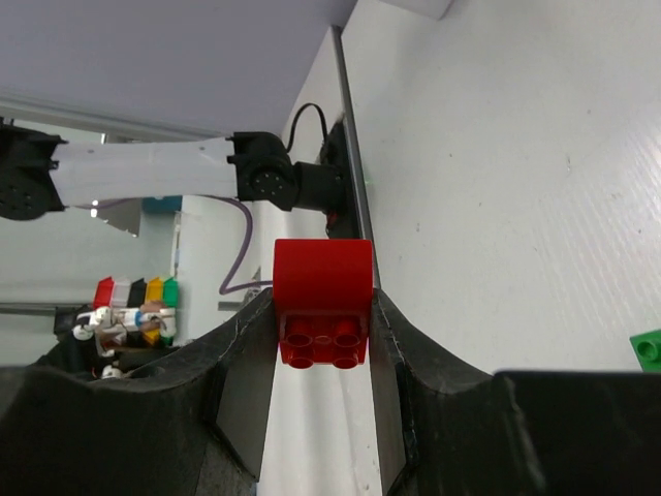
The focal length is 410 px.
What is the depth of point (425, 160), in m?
0.392
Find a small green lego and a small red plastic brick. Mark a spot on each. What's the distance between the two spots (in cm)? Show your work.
Small green lego: at (646, 343), depth: about 18.3 cm
Small red plastic brick: at (322, 276), depth: about 12.8 cm
Difference in the image plane: about 14.9 cm
Depth difference = 18.3 - 12.8 = 5.5 cm
Total distance = sqrt(difference in the image plane^2 + depth difference^2) = sqrt(14.9^2 + 5.5^2) = 15.9 cm
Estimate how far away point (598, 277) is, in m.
0.223
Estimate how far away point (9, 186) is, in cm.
41.1
